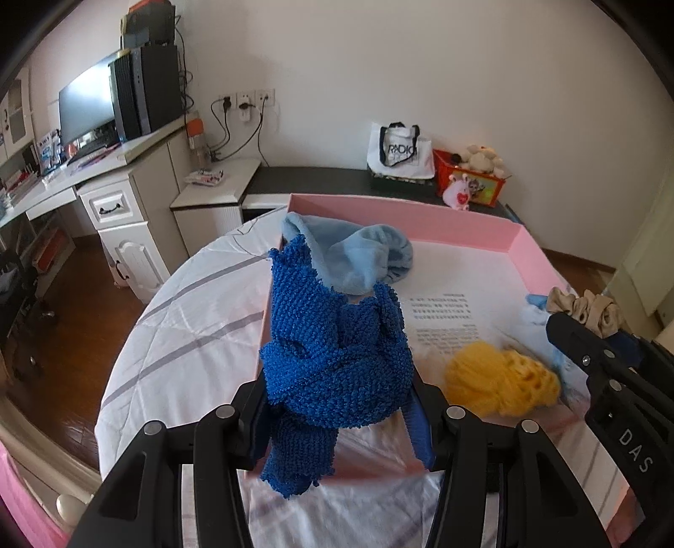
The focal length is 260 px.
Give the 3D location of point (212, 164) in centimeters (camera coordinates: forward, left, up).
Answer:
(104.7, 61.5, 63.5)

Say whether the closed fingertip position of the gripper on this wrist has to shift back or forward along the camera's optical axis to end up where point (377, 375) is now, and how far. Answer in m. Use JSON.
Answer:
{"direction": "back", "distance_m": 0.046}

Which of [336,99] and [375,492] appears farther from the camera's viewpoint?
[336,99]

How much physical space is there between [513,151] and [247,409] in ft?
5.17

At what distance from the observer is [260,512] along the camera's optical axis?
136 millimetres

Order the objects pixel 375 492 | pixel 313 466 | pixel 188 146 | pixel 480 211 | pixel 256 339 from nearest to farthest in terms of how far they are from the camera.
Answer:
pixel 313 466 → pixel 375 492 → pixel 256 339 → pixel 188 146 → pixel 480 211

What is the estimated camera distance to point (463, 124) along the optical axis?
3.134ft

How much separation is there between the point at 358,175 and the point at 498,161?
0.67 metres

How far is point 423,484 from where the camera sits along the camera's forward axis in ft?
0.51

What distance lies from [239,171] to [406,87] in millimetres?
830

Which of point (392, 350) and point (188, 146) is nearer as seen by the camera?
point (392, 350)

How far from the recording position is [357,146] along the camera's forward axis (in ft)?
3.53

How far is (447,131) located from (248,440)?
135.4cm

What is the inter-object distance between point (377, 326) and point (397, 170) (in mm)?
1094

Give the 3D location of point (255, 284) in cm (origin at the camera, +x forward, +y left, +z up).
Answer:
(27.0, 8.9, 1.2)

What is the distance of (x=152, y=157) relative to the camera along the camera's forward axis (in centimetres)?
66.3

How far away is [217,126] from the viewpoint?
933 mm

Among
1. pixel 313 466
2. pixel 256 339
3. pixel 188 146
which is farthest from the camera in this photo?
pixel 188 146

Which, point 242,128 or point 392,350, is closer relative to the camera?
point 392,350

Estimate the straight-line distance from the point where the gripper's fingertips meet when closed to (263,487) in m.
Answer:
0.12

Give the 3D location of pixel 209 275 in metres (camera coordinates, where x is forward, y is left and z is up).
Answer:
(0.274, 0.149, 0.023)

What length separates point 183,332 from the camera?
225 millimetres

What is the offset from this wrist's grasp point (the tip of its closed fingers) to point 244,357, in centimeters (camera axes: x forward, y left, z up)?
(8.6, 8.3, -1.9)

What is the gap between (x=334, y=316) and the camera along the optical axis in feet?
0.30

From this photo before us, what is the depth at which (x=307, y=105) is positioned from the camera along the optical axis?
2.994ft

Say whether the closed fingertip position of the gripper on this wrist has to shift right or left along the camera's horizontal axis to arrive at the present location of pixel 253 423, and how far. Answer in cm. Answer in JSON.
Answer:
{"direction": "left", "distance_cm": 2.7}

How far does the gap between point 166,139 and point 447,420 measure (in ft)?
3.86
